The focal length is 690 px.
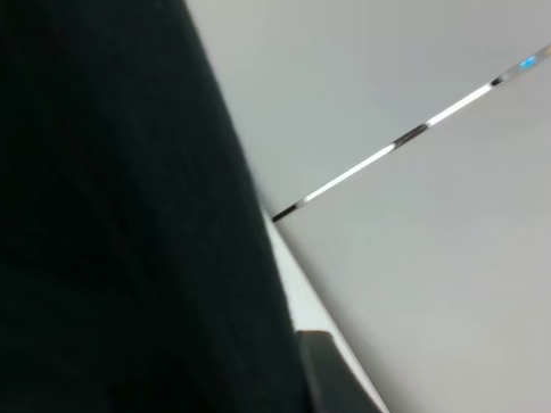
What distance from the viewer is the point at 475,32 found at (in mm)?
609

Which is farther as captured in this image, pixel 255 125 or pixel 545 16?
pixel 255 125

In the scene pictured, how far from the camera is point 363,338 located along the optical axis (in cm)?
80.1

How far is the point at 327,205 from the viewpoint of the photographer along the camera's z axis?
768 mm

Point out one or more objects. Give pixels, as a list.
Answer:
- cloth (47, 211)

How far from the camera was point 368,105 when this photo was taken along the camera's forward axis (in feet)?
2.27

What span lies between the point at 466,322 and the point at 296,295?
7.23 inches

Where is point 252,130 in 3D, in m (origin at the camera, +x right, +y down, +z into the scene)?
(-0.027, -0.087, 0.790)

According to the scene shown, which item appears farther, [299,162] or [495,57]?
[299,162]

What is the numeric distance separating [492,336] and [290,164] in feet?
0.91

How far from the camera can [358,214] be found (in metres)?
0.75

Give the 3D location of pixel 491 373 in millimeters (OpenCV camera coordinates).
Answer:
(221, 172, 724)

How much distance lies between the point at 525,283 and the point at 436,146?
0.504 feet

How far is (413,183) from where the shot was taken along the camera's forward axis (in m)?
0.70

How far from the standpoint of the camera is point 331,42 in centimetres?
68.8

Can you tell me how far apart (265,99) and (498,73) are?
254mm

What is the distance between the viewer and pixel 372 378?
0.81 m
